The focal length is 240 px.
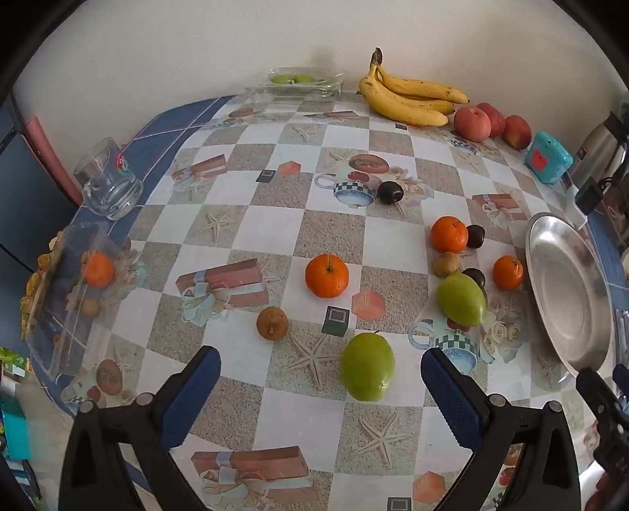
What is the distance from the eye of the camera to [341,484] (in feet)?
0.449

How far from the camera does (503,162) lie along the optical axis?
30.1cm

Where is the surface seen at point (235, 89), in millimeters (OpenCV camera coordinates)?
(-200, -452, 427)

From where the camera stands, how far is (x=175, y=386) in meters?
0.070

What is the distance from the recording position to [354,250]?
230 mm

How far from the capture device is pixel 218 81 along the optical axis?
40.7cm

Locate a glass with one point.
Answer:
(108,184)

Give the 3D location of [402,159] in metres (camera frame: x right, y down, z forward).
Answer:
(0.114, -0.160, 0.289)

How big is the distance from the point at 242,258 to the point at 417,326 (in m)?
0.176

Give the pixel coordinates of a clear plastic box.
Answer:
[67,298]

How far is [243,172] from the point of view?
288 millimetres

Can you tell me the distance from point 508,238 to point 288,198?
27.9 centimetres

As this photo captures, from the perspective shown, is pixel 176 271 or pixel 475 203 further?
pixel 475 203

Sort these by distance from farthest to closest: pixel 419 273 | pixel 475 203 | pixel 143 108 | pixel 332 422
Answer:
pixel 143 108
pixel 475 203
pixel 419 273
pixel 332 422

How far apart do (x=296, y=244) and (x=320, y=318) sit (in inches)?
3.11

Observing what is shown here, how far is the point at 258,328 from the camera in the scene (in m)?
0.183

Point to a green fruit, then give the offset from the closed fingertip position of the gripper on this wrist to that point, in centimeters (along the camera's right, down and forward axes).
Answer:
(367, 366), offset (3.3, 2.5, 2.2)

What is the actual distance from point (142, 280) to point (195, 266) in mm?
75

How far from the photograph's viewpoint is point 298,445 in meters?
0.155

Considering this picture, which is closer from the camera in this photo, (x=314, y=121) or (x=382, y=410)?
(x=382, y=410)
